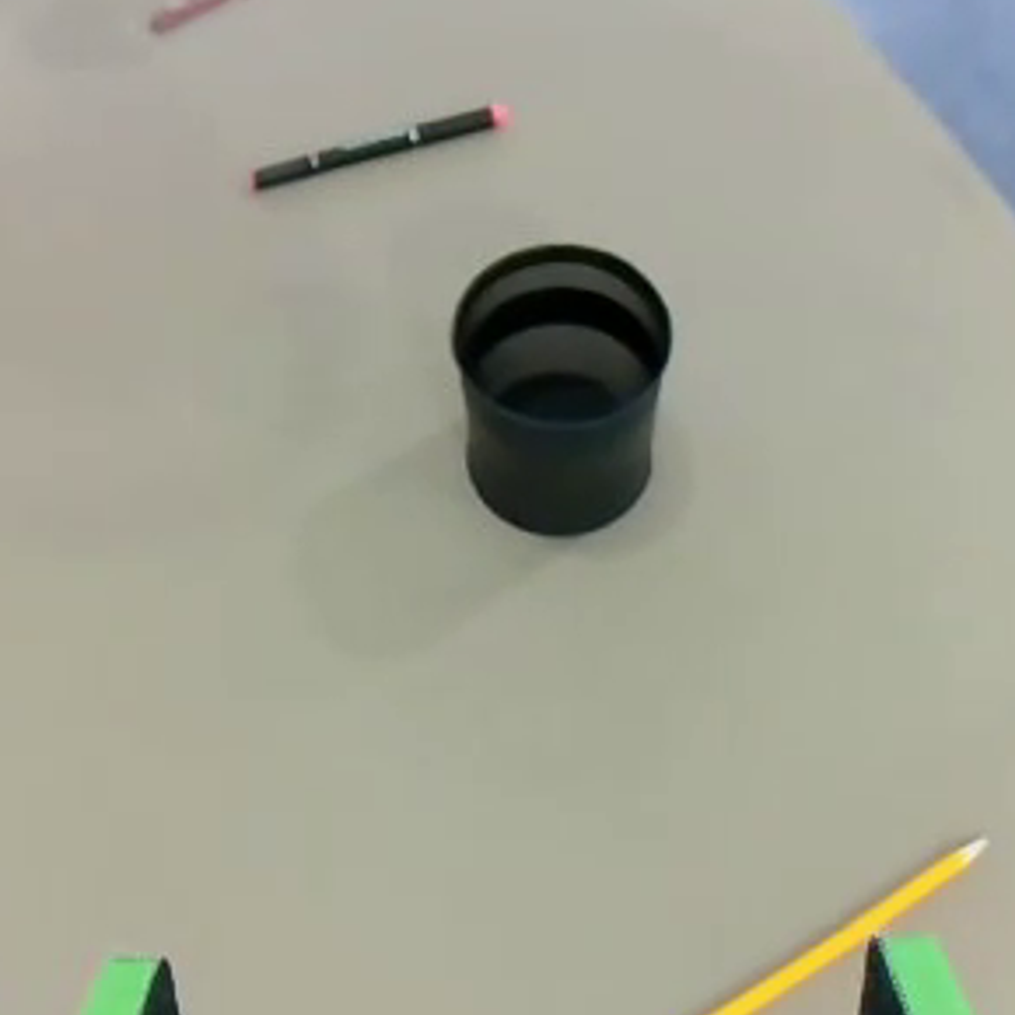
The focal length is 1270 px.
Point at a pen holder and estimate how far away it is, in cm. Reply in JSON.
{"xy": [558, 327], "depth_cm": 52.2}
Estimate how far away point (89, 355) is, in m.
0.587
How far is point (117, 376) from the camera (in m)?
0.581
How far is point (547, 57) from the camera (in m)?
0.646
